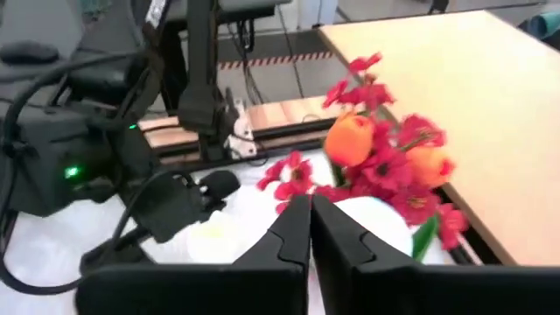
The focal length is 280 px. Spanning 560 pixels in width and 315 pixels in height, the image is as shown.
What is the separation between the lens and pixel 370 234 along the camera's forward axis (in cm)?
7.2

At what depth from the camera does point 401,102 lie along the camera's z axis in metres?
0.73

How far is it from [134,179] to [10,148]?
91mm

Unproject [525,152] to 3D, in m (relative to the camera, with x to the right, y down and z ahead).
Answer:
(0.554, -0.015, 0.640)

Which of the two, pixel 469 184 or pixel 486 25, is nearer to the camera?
pixel 469 184

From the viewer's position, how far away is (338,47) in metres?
0.88

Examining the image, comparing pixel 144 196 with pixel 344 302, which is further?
pixel 144 196

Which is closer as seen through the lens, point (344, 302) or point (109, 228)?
point (344, 302)

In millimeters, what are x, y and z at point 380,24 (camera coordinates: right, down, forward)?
(348, -477, 1001)

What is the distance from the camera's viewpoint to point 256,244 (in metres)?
0.07

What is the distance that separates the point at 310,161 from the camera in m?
0.61

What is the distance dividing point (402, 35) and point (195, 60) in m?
0.79

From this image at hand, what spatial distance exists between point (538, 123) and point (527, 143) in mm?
100

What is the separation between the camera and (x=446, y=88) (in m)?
0.78

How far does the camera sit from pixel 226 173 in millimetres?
351

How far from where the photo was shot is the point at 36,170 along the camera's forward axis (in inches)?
7.96

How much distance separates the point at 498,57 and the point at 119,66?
1092 mm
